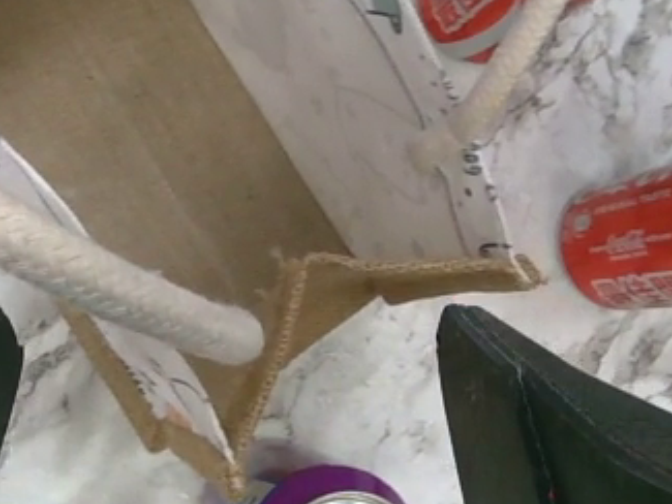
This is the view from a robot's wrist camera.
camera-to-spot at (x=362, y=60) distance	28.6 cm
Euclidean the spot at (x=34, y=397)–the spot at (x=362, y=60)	20.3 cm
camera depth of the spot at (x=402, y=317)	40.3 cm
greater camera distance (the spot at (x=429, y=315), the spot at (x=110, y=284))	The spot at (x=429, y=315)
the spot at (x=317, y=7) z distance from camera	29.3 cm
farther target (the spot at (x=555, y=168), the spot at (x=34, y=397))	The spot at (x=555, y=168)
